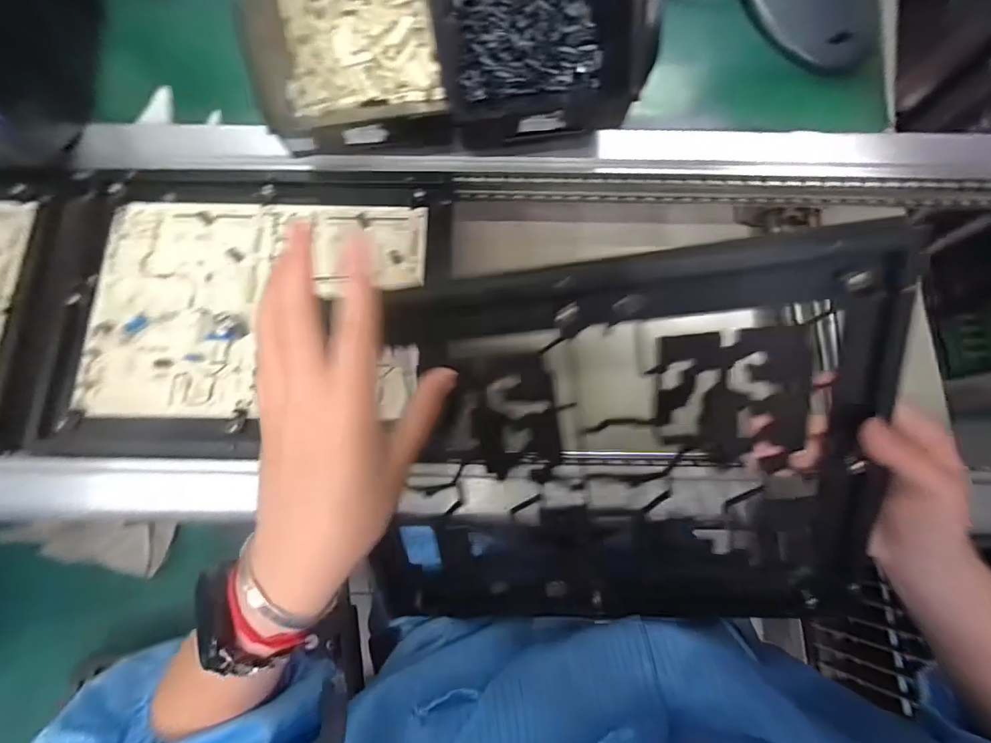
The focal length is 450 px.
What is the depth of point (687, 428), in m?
0.280
